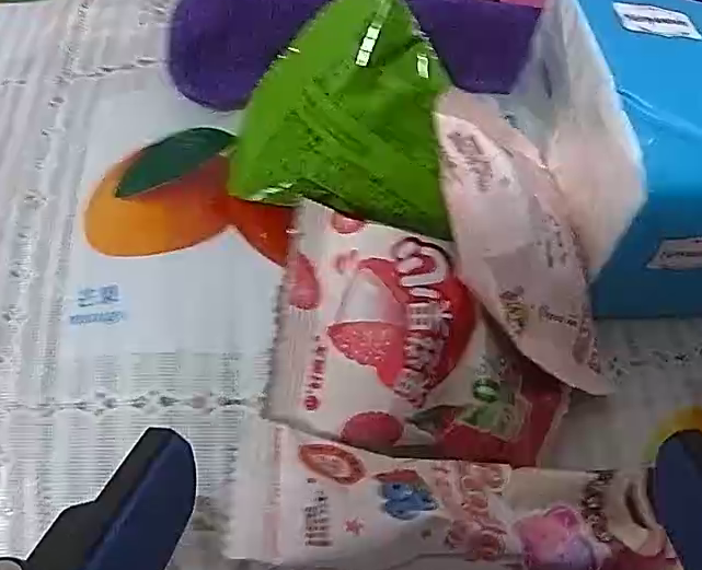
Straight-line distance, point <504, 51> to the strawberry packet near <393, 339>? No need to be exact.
4 inches
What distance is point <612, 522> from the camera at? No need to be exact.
5 inches
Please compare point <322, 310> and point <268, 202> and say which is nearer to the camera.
point <322, 310>
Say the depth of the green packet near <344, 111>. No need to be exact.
6 inches
